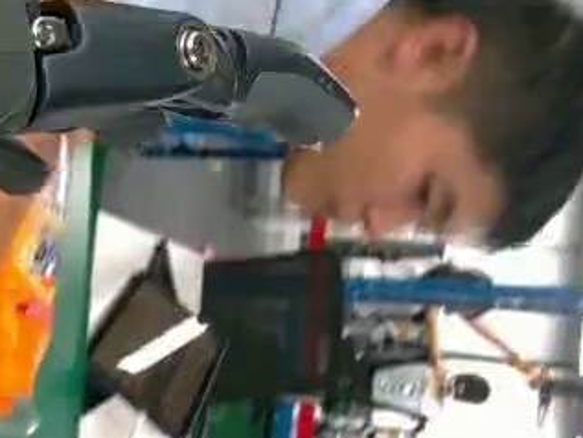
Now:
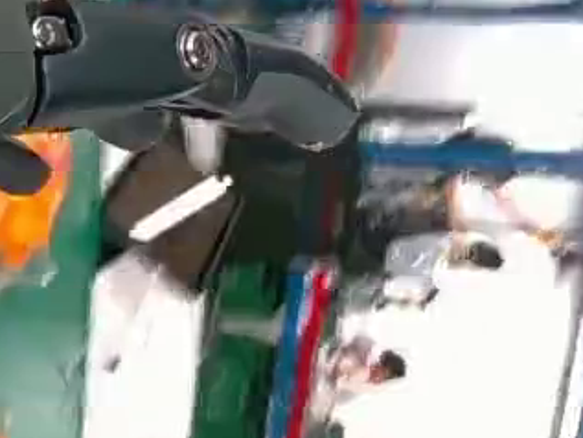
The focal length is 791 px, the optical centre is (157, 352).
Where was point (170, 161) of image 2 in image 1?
[155, 301]
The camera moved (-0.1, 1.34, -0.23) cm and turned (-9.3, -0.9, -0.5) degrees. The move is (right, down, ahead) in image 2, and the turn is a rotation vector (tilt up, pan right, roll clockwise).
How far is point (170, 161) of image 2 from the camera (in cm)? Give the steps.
In image 1: (155, 301)
Lens distortion: small
With the camera's turn undone = (155, 301) rotated by (9.3, 0.9, 0.5) degrees = (169, 170)
Disparity in y = 170 − 161 = 9 px, too small to triangulate
Depth ≈ 82.1 cm
